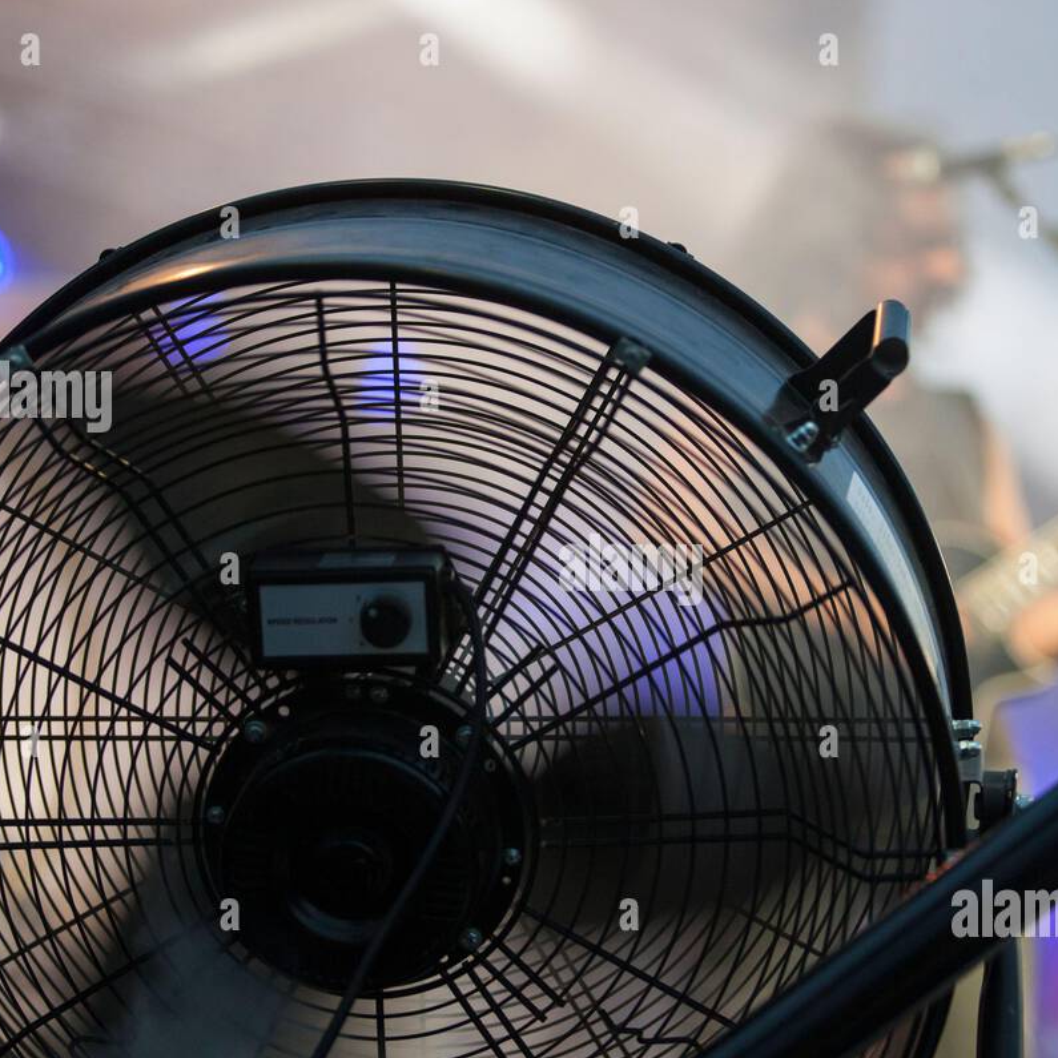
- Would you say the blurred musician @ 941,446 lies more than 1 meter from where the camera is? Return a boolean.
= true
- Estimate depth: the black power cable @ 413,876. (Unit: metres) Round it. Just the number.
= 1.2
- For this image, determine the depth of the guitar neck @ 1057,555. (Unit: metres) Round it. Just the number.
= 2.3
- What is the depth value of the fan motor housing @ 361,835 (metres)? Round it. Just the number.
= 1.2
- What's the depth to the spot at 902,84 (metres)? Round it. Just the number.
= 2.3
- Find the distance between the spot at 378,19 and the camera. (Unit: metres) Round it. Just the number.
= 2.3
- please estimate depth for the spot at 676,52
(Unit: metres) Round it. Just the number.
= 2.3
